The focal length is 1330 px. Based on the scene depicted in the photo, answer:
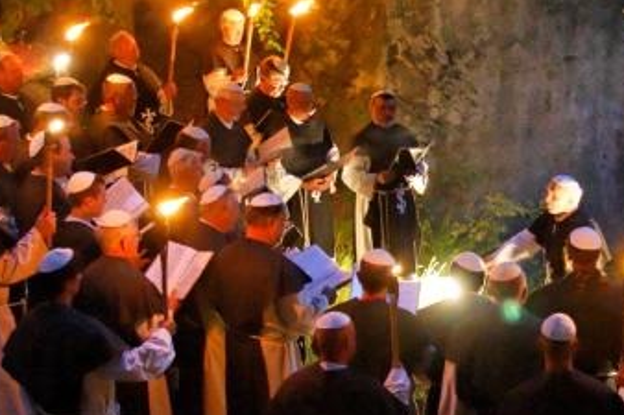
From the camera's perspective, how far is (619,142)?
13817 mm

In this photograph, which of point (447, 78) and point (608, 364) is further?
point (447, 78)

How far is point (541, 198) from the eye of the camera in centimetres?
1316

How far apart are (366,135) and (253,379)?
3.22 meters

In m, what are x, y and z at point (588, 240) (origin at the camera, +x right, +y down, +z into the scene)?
(1.49, 0.18, 7.13)

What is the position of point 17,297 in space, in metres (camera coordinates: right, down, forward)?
(-1.79, 0.56, 8.42)

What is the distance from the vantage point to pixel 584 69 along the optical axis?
1347cm

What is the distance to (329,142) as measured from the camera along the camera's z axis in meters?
10.6

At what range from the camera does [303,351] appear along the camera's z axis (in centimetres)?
961

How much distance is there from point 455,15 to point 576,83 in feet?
5.41

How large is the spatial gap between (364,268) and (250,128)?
3901mm

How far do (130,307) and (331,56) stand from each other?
19.3ft

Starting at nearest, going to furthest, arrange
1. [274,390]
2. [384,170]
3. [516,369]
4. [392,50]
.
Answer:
1. [516,369]
2. [274,390]
3. [384,170]
4. [392,50]

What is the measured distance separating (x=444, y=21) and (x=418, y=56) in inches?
17.3

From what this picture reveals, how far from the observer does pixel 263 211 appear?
24.5 feet

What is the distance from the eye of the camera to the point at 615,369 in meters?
7.27

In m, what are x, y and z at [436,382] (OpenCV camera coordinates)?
(0.67, 0.95, 7.15)

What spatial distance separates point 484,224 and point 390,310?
5.65 m

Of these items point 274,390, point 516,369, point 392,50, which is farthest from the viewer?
point 392,50

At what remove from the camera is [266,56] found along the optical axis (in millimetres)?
12223

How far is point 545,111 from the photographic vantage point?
13.3 metres

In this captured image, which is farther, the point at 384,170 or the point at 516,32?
the point at 516,32

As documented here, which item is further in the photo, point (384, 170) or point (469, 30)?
point (469, 30)
